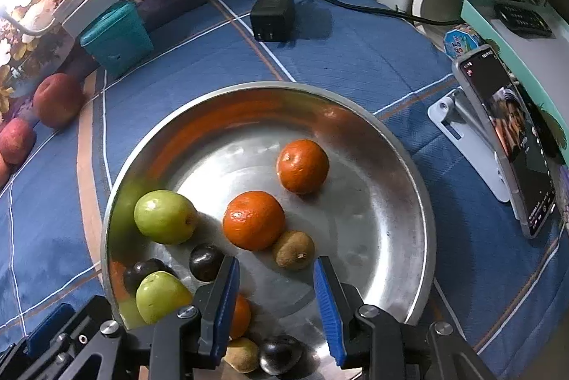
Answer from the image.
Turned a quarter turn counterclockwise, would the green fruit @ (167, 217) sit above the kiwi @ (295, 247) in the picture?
no
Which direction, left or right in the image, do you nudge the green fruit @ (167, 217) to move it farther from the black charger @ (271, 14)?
left
